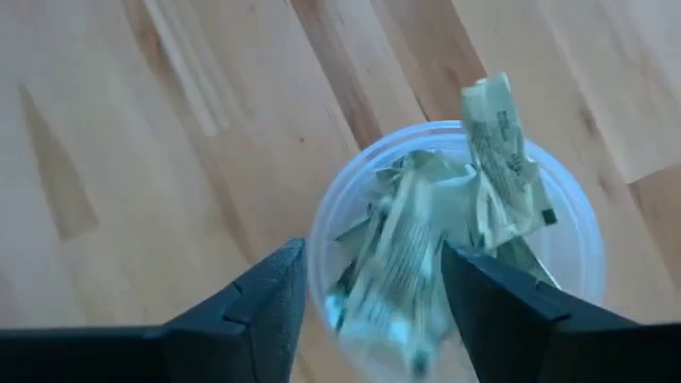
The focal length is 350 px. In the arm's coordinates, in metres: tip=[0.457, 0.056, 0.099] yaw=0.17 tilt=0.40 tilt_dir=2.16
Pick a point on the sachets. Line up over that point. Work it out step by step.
Sachets: at (500, 160)
Going straight down, the gripper lands at: (382, 246)
Offset right in the image: about 0.041 m
Offset up in the image: about 0.031 m
Image right, in the arm's axes = (cos(yaw), sin(yaw)) = (cos(0.17), sin(0.17)) = (0.986, 0.169)
Image up, in the arm's axes = (-sin(yaw), cos(yaw)) = (-0.169, 0.986)
Move = offset right * image right + offset up * image up = 0.041 * (0.986, 0.169) + 0.031 * (-0.169, 0.986) = (0.035, 0.037) m
Goal = tip + move = (0.457, 0.056) + (0.035, 0.037) = (0.492, 0.093) m
Distance to move = sqrt(0.035^2 + 0.037^2) = 0.051 m
Already lined up (within 0.02 m)? 0.051 >= 0.02, so no
